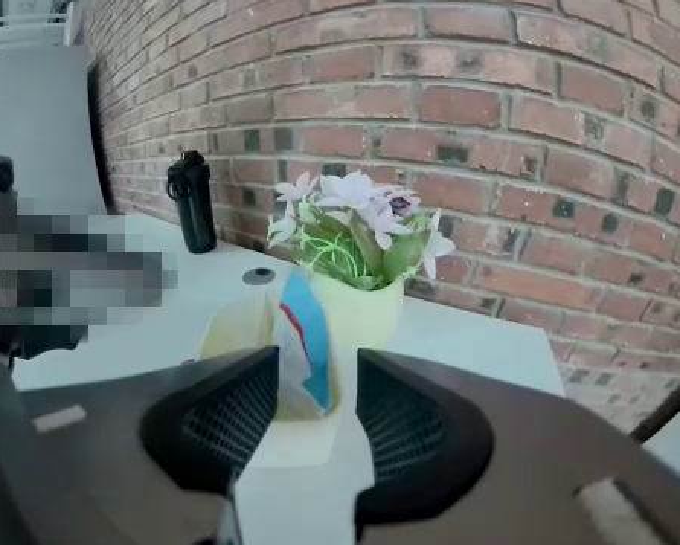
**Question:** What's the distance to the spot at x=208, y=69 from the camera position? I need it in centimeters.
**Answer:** 32.0 cm

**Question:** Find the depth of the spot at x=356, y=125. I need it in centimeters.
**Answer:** 29.6 cm

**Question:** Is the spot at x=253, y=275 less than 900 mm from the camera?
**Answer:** yes

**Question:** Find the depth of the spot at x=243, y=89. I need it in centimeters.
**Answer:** 32.2 cm

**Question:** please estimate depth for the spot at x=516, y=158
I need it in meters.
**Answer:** 0.239 m

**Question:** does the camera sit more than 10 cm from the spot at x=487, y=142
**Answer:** yes

